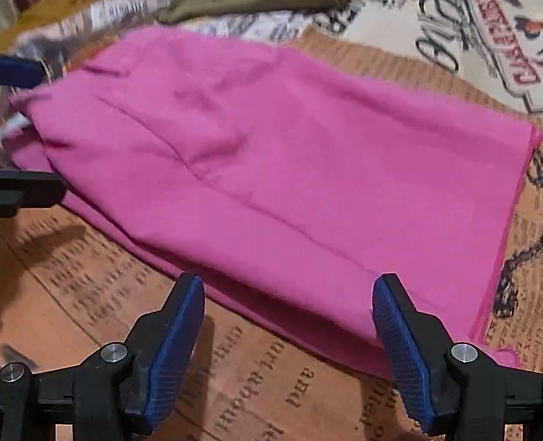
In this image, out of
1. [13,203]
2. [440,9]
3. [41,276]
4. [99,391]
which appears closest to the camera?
[99,391]

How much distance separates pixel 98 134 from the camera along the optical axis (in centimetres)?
17.4

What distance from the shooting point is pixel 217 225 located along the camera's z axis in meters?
0.16

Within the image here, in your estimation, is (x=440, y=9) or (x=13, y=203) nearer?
(x=13, y=203)

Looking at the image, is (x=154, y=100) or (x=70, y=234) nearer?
(x=70, y=234)

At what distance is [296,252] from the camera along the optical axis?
154mm

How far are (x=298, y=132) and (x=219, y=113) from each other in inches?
1.98

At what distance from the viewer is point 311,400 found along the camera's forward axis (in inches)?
5.23

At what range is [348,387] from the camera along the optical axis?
5.46 inches

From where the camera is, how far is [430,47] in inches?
13.90

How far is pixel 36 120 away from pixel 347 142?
7.41 inches

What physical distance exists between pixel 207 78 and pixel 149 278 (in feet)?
0.50

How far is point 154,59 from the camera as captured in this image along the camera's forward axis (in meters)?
0.25

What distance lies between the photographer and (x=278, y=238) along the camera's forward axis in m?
0.16

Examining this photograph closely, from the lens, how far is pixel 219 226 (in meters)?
0.16

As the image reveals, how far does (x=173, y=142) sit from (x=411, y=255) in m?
0.14

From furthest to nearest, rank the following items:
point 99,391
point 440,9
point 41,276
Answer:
point 440,9 → point 41,276 → point 99,391

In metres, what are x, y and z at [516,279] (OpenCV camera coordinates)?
(0.156, 0.041, 0.193)

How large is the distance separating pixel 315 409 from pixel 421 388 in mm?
74

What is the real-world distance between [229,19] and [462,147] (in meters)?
0.33

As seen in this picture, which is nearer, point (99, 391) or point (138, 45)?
point (99, 391)

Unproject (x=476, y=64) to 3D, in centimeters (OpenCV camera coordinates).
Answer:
(23.8, -17.8, 34.4)

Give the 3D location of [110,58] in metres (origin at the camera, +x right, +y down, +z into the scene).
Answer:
(-0.130, -0.126, 0.249)
